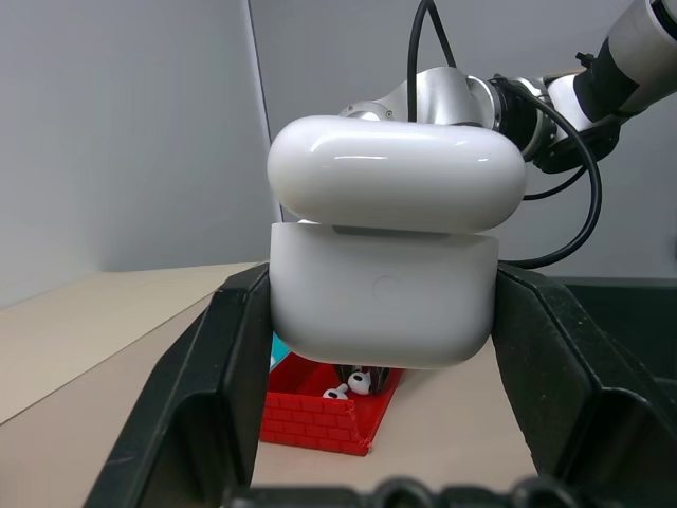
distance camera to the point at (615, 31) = 0.286 metres.
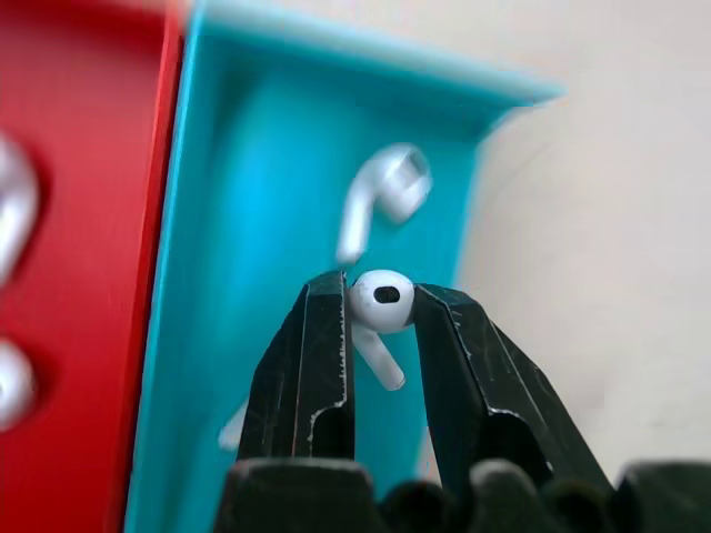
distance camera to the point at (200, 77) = 0.085 metres.
